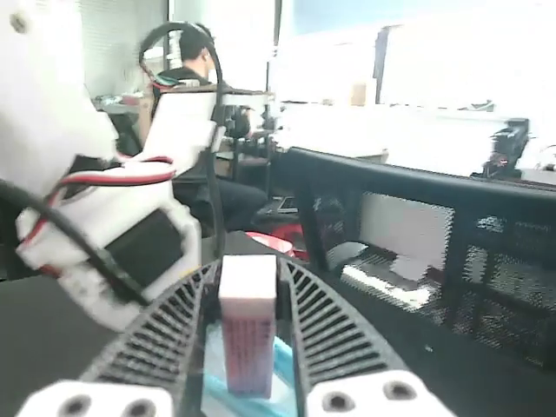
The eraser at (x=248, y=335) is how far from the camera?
About 125 mm.

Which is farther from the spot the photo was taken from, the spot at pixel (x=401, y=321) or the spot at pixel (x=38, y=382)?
The spot at pixel (x=401, y=321).

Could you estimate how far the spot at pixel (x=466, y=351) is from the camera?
About 423 mm.

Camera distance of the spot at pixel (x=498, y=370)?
About 396 mm.

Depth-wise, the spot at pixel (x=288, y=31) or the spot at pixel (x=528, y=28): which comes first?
The spot at pixel (x=528, y=28).

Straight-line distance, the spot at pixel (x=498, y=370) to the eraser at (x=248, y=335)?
About 379 mm.

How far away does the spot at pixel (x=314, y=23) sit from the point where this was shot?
About 2814 mm.

